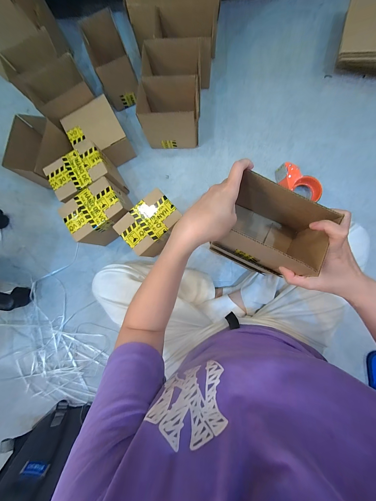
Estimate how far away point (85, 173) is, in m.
0.535
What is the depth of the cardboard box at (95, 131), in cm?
62.5
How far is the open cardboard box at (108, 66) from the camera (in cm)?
61.2
